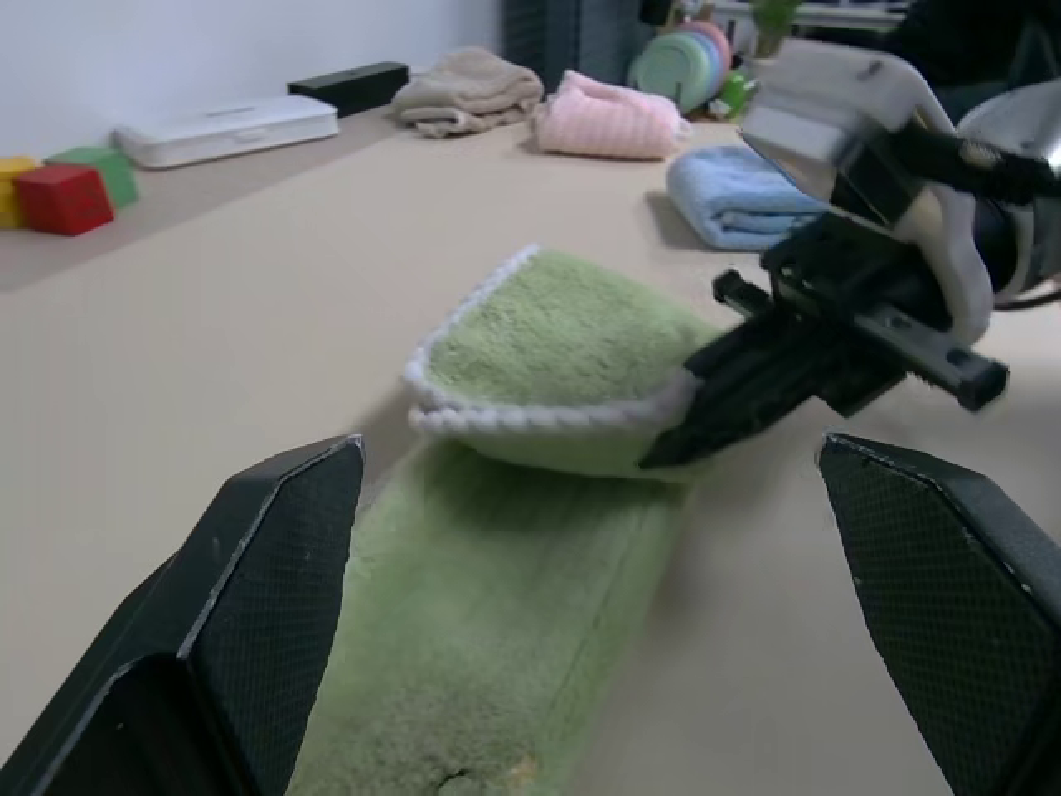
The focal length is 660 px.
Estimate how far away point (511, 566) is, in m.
0.209
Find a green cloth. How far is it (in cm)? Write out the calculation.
Position in the image: (561, 339)
Opposite edges: (430, 340), (693, 384)
Apparent size = √((693 − 430)² + (384 − 340)²) = 267 px
True size ≈ 10.0 cm
Distance from the camera = focal length × true size / apparent size = 660 × 10.0 / 267 = 24.7 cm
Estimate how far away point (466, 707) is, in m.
0.166
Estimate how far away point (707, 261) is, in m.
0.442
